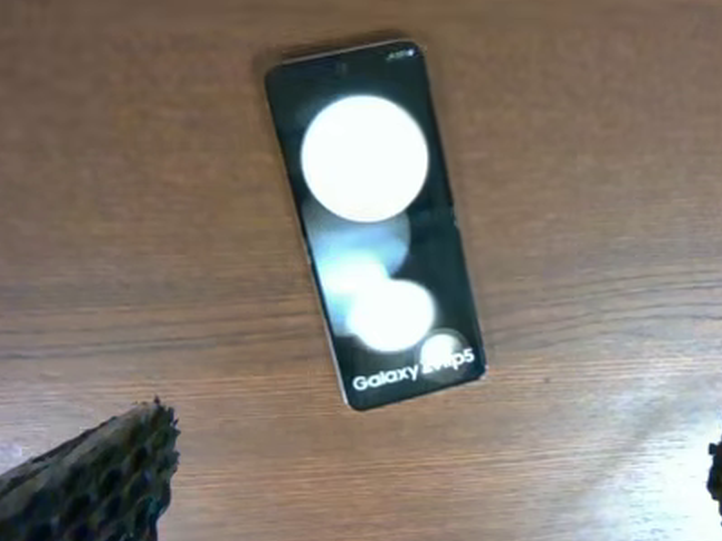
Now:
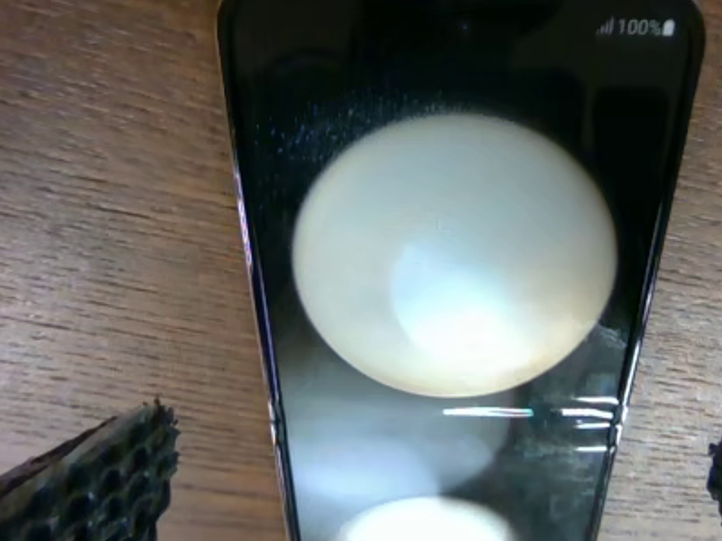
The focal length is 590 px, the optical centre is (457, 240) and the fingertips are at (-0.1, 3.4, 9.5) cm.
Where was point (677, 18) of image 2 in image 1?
[413, 49]
